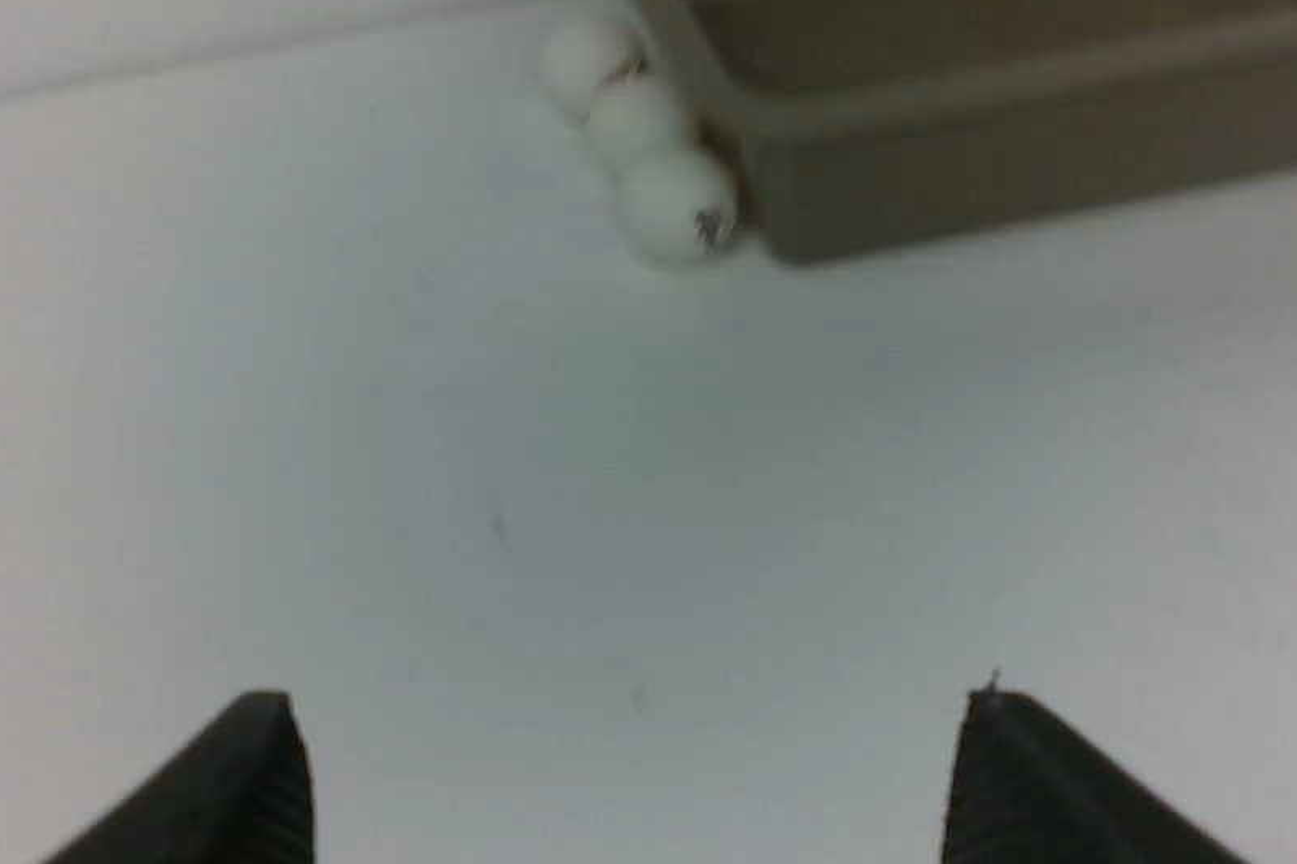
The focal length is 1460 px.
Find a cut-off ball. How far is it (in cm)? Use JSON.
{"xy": [594, 55], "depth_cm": 52.3}
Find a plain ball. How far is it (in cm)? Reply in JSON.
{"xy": [680, 209], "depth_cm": 47.0}
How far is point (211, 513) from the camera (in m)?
0.43
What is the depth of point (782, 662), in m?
0.39
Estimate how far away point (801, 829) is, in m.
0.36
